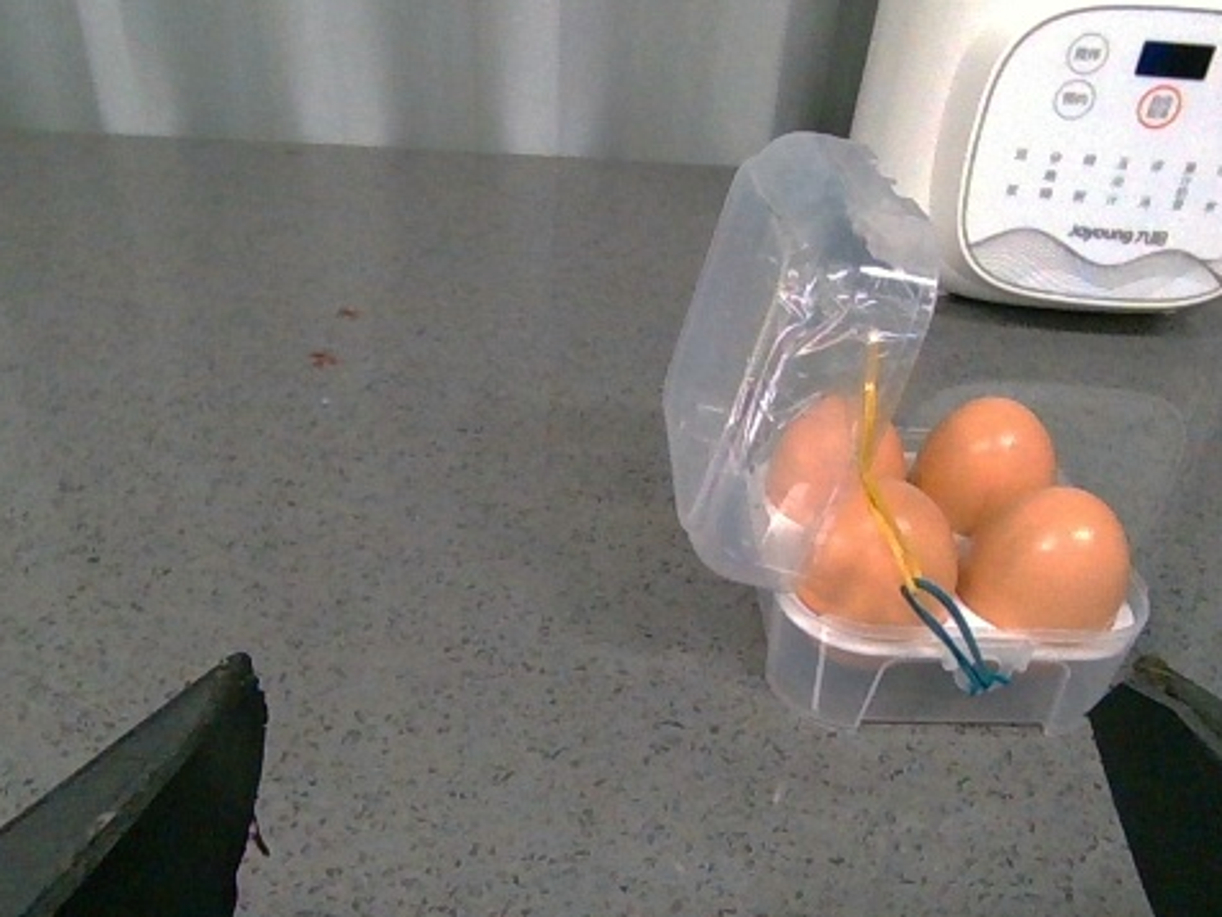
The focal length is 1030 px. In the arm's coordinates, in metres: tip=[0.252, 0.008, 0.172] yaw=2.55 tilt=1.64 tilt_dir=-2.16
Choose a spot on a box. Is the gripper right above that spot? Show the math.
Box: at (1066, 674)
Going straight down, the gripper lands: below the image
Error right in the image: about 0.113 m
Error up in the image: about 0.126 m
Image right, in the arm's axes = (cos(yaw), sin(yaw)) = (cos(2.55), sin(2.55)) = (-0.830, 0.558)
Image up, in the arm's axes = (-sin(yaw), cos(yaw)) = (-0.558, -0.830)
Move = error right * image right + error up * image up = 0.113 * (-0.830, 0.558) + 0.126 * (-0.558, -0.830) = (-0.164, -0.042) m
Target = tip + move = (0.252, 0.008) + (-0.164, -0.042) = (0.088, -0.034) m
Distance to move = sqrt((-0.164)^2 + (-0.042)^2) = 0.169 m
Lined up (within 0.02 m)? 0.169 >= 0.02, so no
